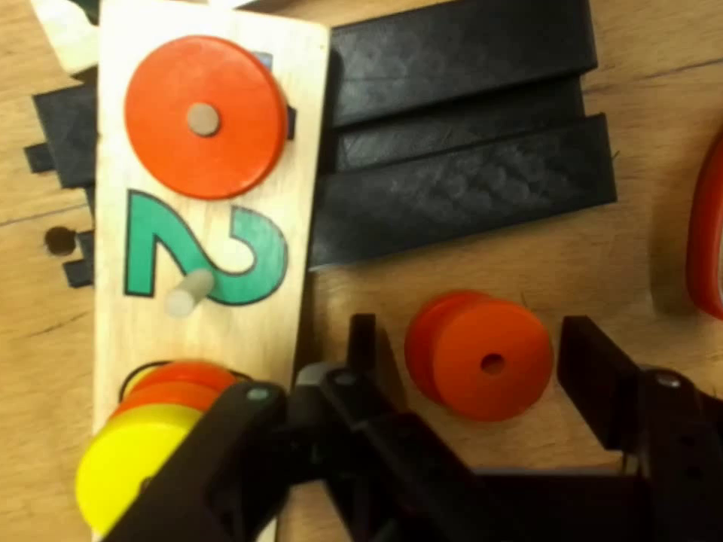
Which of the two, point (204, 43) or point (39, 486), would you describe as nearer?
point (204, 43)

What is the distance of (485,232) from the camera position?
0.523 feet

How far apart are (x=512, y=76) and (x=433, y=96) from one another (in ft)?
0.073

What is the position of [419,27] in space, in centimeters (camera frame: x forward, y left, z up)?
(14.9, -1.6, 6.6)

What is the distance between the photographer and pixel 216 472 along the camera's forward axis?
9.2cm

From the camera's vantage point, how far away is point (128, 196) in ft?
0.460

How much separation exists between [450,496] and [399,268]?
3.98 inches

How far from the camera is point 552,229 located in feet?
0.572

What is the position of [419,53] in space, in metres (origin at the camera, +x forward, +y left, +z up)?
(0.150, -0.016, 0.059)

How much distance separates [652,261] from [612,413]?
0.221 ft

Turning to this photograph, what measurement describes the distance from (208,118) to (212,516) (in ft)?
0.276

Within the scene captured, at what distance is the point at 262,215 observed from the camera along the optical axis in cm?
14.4

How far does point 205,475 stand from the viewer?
9.2cm

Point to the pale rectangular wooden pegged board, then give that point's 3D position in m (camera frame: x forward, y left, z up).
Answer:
(244, 338), at (0.151, 0.032, -0.018)

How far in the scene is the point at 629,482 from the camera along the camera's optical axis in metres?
0.093

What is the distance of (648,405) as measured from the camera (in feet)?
0.358

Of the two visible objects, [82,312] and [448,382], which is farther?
[82,312]

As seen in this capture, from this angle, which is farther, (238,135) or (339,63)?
(339,63)
